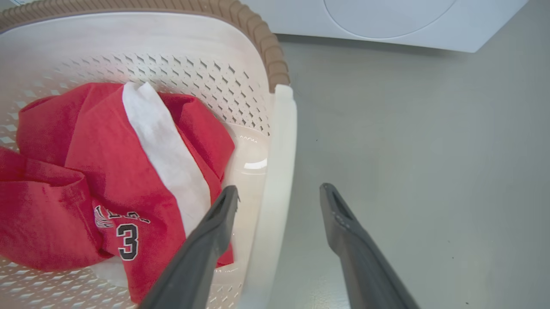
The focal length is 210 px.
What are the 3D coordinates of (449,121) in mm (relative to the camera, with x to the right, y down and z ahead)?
(194, -38, 226)

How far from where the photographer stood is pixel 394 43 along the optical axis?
9.87 inches

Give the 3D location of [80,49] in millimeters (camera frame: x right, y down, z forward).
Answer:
(-159, -87, 162)

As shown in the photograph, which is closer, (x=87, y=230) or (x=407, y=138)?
(x=87, y=230)

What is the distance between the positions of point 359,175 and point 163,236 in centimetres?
20.3

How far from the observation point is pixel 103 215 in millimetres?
166

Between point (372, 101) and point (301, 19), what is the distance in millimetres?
124

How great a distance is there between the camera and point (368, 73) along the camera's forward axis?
253 mm

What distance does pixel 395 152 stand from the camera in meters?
0.23

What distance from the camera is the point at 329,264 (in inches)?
8.41

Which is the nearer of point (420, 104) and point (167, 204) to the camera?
point (167, 204)

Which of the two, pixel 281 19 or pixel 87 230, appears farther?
pixel 281 19

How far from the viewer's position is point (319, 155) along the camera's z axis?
0.25 m

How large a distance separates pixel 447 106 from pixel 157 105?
29.4cm

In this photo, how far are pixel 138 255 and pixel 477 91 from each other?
1.234 ft

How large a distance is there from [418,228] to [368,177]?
0.236ft

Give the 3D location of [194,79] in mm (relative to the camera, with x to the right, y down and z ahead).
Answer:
(-68, -64, 175)

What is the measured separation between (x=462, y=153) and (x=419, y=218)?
0.08 metres

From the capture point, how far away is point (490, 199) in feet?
0.68

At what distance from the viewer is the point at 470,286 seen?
197 mm

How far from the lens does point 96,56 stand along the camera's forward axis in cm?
16.8
